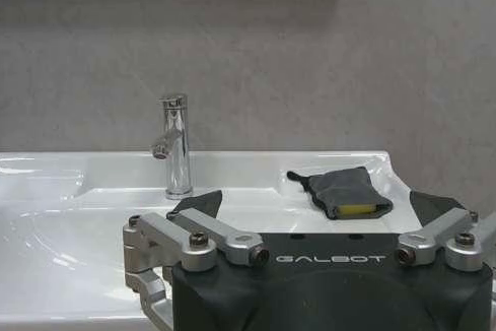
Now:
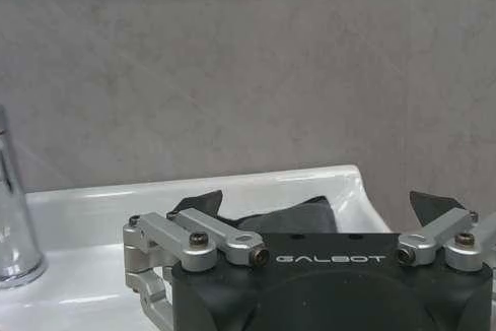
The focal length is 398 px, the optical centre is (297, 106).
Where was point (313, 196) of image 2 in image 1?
[357, 166]
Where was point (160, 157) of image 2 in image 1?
[261, 136]
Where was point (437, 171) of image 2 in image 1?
[445, 162]
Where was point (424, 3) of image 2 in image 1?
[436, 46]
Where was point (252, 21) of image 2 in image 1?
[324, 54]
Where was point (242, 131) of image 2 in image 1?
[313, 123]
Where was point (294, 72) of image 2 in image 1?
[348, 87]
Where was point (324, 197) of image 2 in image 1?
[364, 167]
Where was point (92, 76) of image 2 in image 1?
[226, 82]
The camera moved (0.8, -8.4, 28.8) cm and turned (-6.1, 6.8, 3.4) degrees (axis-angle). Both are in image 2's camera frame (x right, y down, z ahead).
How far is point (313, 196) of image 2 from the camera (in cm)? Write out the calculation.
In image 1: (357, 166)
Lens distortion: small
With the camera's turn undone = (357, 166) rotated by (6.1, -6.8, -3.4) degrees = (311, 121)
Disparity in y = 121 - 196 = -75 px
Pixels from centre = 121 - 106 = 15 px
Depth = (focal length * move down - pixels from centre * move ahead) / disparity = (398 * (-8.4) - 15 * 28.8) / (-75) = (-3343.2 - 432) / (-75) = -3775.2 / (-75) = 50.3 cm
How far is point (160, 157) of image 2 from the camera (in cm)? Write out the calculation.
In image 1: (261, 136)
Lens distortion: small
With the camera's turn undone = (261, 136) rotated by (6.1, -6.8, -3.4) degrees = (213, 97)
Disparity in y = 97 - 157 = -60 px
Pixels from centre = 97 - 106 = -9 px
Depth = (focal length * move down - pixels from centre * move ahead) / disparity = (398 * (-8.4) - (-9) * 28.8) / (-60) = (-3343.2 - (-259.2)) / (-60) = -3084 / (-60) = 51.4 cm
